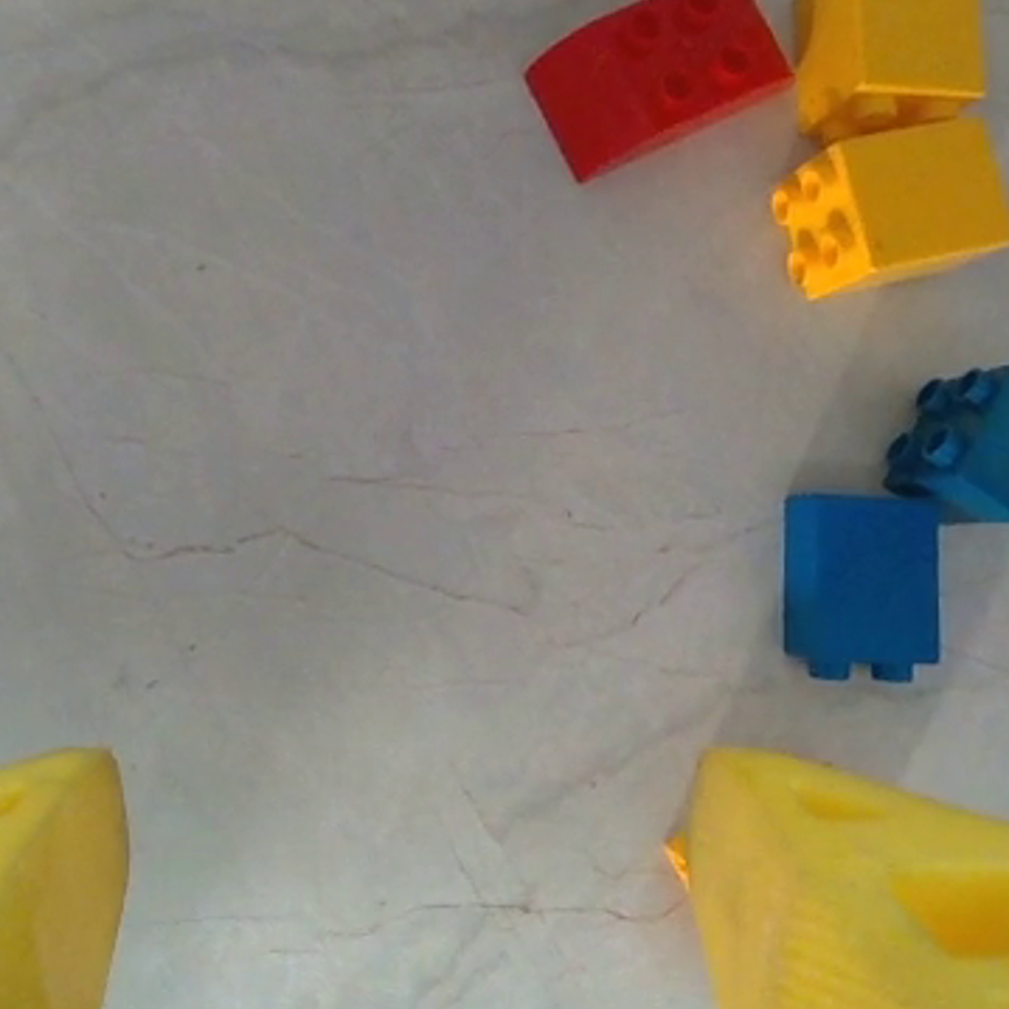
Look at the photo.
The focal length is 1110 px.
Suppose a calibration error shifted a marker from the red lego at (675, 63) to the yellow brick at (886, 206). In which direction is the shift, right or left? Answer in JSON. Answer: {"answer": "right"}
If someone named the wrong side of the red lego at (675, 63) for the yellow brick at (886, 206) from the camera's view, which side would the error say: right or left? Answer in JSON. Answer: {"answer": "left"}
